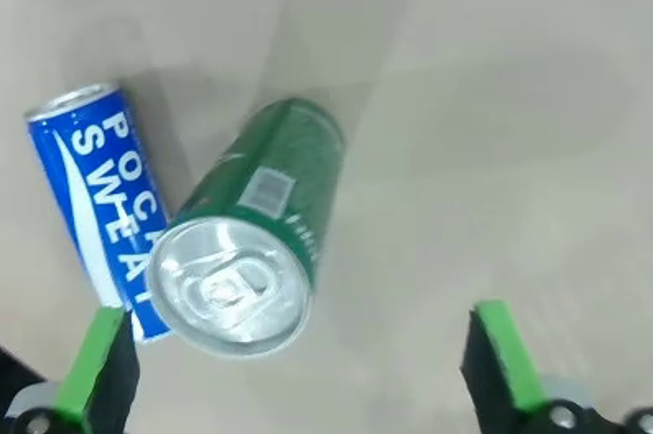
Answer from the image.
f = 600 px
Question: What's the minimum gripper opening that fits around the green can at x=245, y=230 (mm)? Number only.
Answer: 46

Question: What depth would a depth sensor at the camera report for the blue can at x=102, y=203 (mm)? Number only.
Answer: 280

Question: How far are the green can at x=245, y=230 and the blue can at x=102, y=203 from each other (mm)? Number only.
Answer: 131

